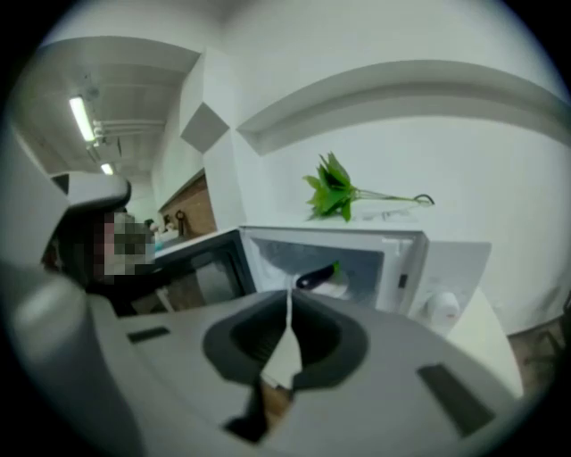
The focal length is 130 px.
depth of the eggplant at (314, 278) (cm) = 31.6
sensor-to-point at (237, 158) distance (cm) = 63.8
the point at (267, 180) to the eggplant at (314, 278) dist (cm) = 64.3
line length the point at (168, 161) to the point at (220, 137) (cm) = 186.3
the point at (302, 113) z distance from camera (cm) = 54.5
